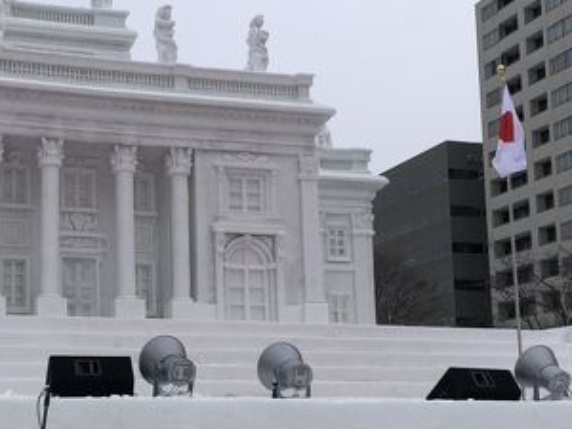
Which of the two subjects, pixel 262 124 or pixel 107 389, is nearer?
pixel 107 389

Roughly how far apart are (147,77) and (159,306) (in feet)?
25.8

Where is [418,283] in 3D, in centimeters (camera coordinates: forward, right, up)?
(5946, 803, -427)

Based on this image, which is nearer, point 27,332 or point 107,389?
point 107,389

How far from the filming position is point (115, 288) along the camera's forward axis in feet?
103

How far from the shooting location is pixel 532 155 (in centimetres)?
6880

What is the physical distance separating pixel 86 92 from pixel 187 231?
5.69 metres

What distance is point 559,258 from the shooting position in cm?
6092

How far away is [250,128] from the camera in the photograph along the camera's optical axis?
33.1 meters

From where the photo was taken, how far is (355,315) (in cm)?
3873

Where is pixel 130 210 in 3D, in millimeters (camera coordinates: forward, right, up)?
(31389, -5189, 150)

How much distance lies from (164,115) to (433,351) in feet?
62.6

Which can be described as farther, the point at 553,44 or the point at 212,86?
the point at 553,44

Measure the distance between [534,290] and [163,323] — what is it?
42.6 m

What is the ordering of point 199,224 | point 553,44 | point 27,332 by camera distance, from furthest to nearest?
point 553,44 > point 199,224 > point 27,332

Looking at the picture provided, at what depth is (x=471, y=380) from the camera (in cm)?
737

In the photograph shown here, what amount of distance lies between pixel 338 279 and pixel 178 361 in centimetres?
3115

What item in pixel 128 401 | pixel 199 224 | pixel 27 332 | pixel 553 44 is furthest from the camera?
pixel 553 44

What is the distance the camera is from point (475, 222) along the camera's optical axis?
75.5 metres

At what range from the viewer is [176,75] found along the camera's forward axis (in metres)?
32.7

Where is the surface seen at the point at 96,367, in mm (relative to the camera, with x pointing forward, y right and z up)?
(6237, -1278, -1027)

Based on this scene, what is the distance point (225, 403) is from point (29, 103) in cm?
2580

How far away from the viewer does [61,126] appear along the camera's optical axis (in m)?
30.6
